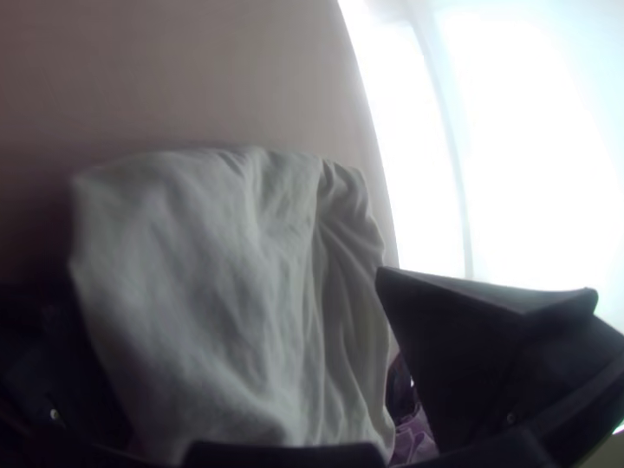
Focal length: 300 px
Input: Does the spot at <432, 414> lie farther from the camera than the spot at <490, 147>? (Y/N)
Output: N.
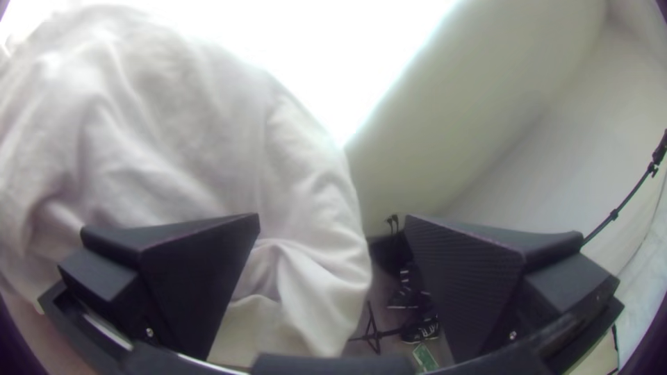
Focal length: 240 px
Input: Does the spot at <359, 68> lie farther from the camera than the spot at <397, 161>? (Y/N)
Output: N.
